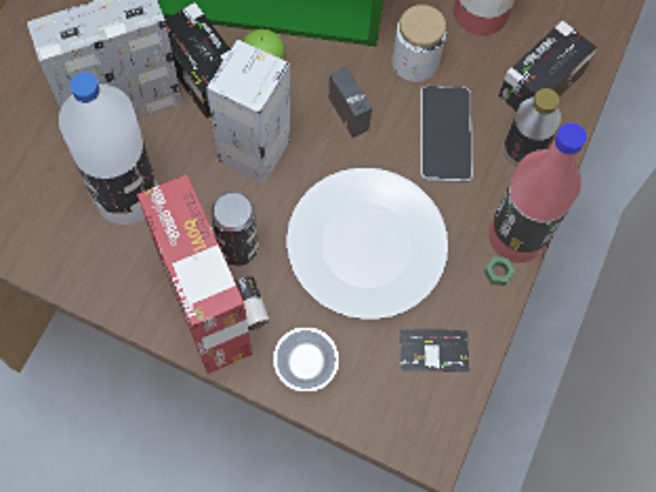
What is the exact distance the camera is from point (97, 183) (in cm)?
124.6

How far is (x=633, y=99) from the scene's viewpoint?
8.208ft

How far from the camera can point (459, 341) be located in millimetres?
1330

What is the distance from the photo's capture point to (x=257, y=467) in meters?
2.175

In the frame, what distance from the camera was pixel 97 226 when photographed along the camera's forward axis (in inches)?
53.93

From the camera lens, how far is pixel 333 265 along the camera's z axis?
4.451ft

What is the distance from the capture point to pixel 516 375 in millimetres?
2261

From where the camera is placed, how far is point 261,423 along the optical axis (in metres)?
2.207
